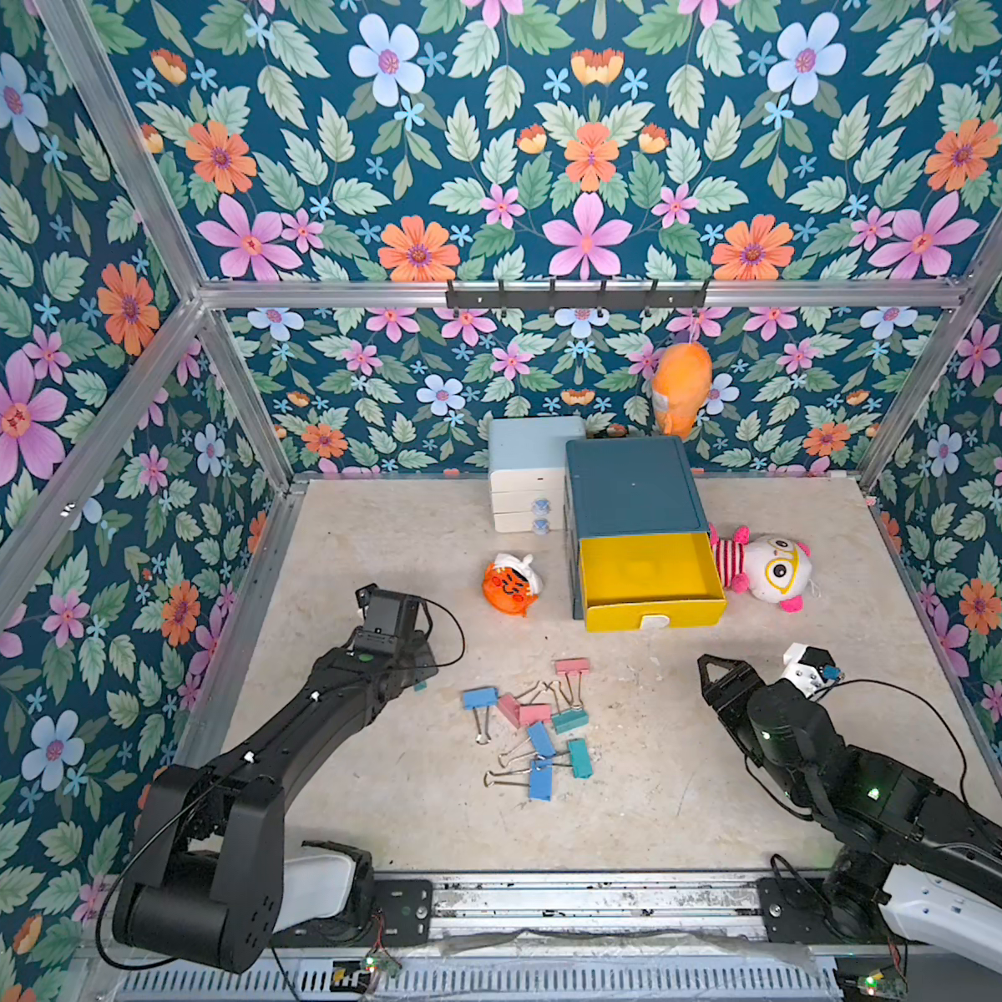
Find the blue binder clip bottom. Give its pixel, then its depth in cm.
(541, 772), 84.5 cm
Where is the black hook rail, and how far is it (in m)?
(653, 296), 0.941 m
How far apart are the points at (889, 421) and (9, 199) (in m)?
1.319
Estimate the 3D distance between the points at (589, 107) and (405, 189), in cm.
26.7
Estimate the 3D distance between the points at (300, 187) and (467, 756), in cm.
83.3
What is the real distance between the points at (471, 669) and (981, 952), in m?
0.685
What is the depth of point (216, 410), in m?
1.050
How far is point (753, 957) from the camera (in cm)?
71.6
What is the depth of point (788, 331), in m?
1.029
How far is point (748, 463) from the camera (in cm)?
125.3
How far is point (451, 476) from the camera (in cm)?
126.4
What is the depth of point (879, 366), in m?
1.074
